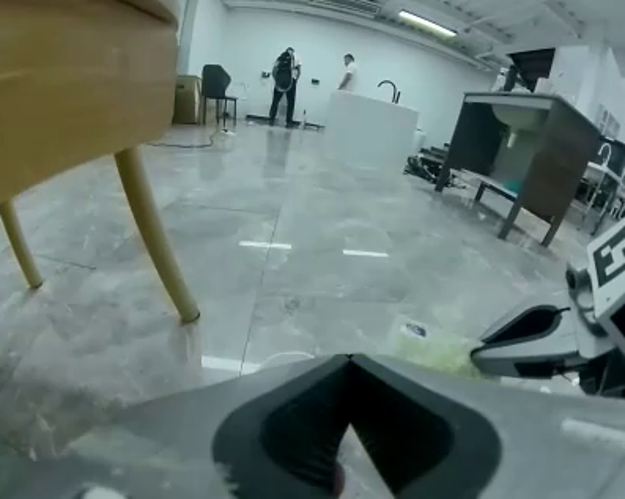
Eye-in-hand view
If you measured straight from the point at (249,175) to the point at (303,140) with a ruler, what would you get? No need to be exact.

1651 mm

If you measured straight from the point at (443,44) to the point at (370,40) with a ruler, what would you get? No need to be exact.

1541 mm

If you measured straight from the point at (301,199) to the point at (156,99) with a ruler, what would you get? No need to be exact.

823 mm

Which one is closer to the lens, the point at (370,40) or the point at (441,262), in this image?

the point at (441,262)

Looking at this photo, what's the depth of the point at (443,44)? No need to be exact.

3460 mm

